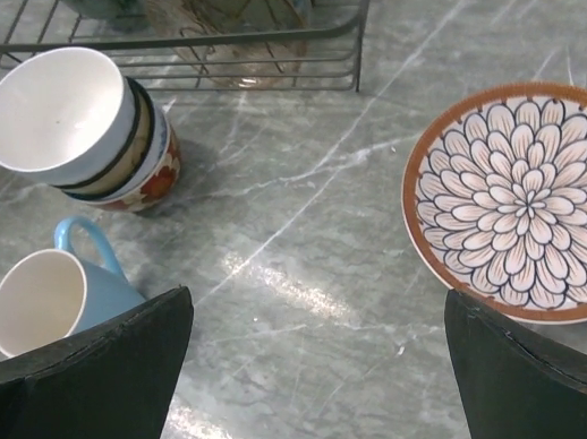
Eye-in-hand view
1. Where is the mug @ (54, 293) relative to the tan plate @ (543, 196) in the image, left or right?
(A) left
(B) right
(A) left
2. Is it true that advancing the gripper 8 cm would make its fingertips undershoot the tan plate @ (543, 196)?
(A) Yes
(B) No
(A) Yes
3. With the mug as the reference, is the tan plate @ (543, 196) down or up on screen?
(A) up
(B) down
(A) up
